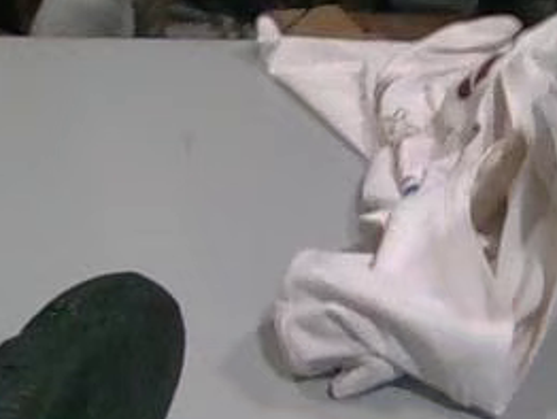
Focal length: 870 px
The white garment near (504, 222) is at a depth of 16 inches.
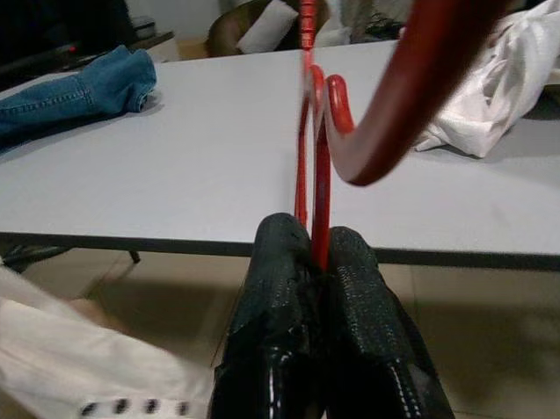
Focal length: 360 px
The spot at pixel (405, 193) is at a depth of 12 inches.
